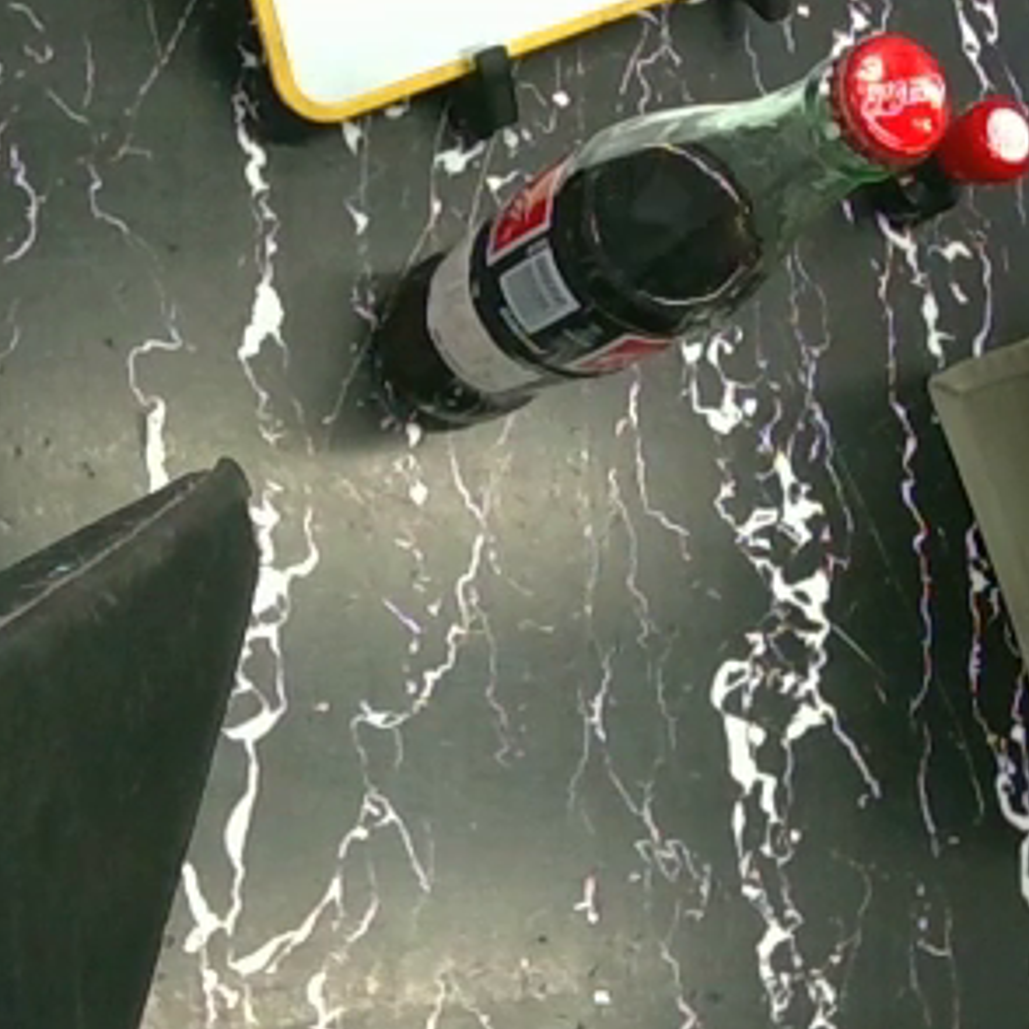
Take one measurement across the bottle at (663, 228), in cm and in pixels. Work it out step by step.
Actual size ~ 5.7 cm
Endpoints: (612, 126), (711, 323)
Apparent size = sqrt((711 - 612)**2 + (323 - 126)**2) = 220 px
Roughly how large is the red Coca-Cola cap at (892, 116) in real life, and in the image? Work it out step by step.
Actual size ~ 2.6 cm
Endpoints: (892, 36), (892, 162)
Apparent size = 162 - 36 = 126 px
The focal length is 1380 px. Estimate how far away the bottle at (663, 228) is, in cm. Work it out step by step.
Depth = focal length * actual size / apparent size = 1380 * 5.7 / 220 = 35.8 cm
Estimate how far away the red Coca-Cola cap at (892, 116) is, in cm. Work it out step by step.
Depth = focal length * actual size / apparent size = 1380 * 2.6 / 126 = 28.5 cm
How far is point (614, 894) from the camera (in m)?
0.509
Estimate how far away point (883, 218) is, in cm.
62.9
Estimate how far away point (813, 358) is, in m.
0.596
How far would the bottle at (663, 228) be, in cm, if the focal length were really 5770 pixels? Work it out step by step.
Depth = focal length * actual size / apparent size = 5770 * 5.7 / 220 = 149.5 cm
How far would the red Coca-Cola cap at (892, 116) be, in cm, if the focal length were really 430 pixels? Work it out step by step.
Depth = focal length * actual size / apparent size = 430 * 2.6 / 126 = 8.9 cm
